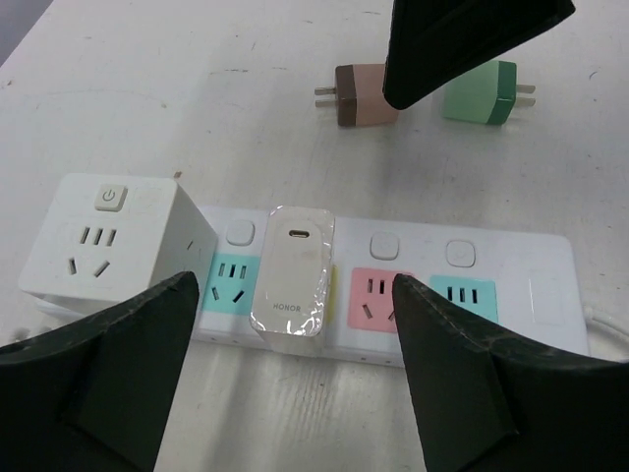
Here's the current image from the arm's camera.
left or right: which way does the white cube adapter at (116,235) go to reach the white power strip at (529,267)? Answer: right
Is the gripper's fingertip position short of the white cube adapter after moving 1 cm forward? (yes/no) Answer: yes
